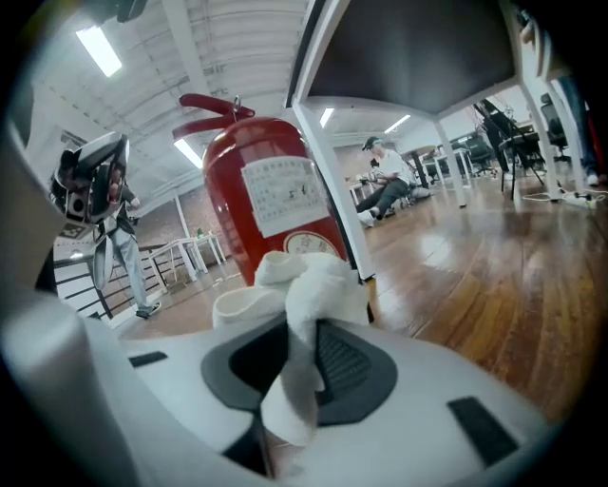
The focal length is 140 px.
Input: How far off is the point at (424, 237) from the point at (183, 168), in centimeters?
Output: 517.1
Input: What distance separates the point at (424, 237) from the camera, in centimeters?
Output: 62.2
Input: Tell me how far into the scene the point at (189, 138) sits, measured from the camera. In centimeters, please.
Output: 229.0
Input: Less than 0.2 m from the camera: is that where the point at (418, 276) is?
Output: no
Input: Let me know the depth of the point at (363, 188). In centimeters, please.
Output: 461.8
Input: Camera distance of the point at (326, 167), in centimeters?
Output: 40.6
